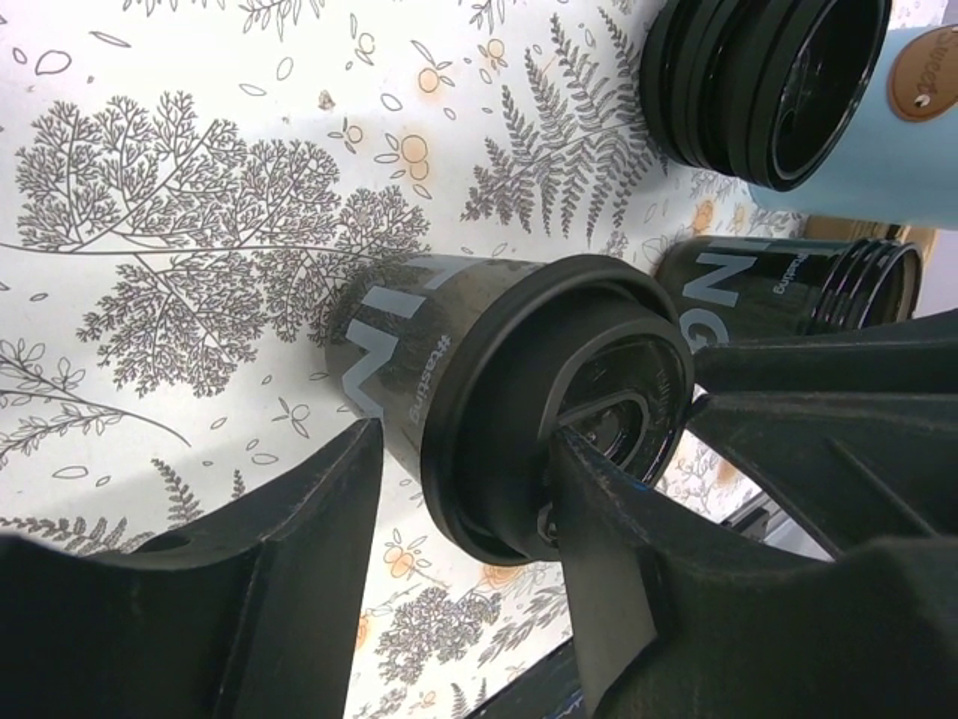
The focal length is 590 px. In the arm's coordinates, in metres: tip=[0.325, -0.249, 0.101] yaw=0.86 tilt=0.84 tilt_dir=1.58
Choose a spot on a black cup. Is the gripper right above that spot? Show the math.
Black cup: pixel (476, 355)
Spot straight below the gripper: (461, 435)
Error right in the image ≈ -0.003 m
Error up in the image ≈ 0.025 m
Image right, in the arm's axes = (cos(yaw), sin(yaw)) = (cos(0.86), sin(0.86)) = (0.652, 0.758)
Image up, in the arm's axes = (-sin(yaw), cos(yaw)) = (-0.758, 0.652)
Move = error right × image right + error up × image up = -0.003 × (0.652, 0.758) + 0.025 × (-0.758, 0.652) = (-0.021, 0.014) m
Goal = tip + move = (0.325, -0.249) + (-0.021, 0.014) = (0.304, -0.235) m
Length of the move = √((-0.021)² + 0.014²) = 0.025 m
Lined up (within 0.02 m)? 0.025 ≥ 0.02, so no
